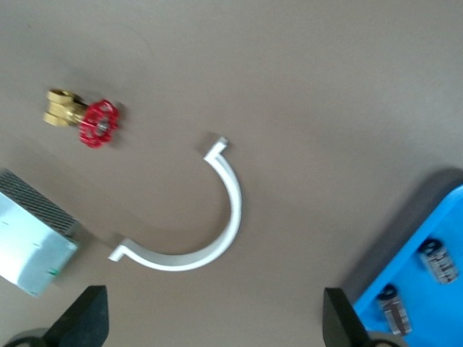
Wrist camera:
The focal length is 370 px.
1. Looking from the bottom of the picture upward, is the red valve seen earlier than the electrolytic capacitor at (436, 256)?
No.
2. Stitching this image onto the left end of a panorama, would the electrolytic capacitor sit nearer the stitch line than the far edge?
Yes.
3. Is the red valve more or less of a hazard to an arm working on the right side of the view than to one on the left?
Less.
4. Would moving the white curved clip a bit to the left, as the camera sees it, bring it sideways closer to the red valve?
Yes.
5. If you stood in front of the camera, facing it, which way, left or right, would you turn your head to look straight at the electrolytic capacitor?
Left.
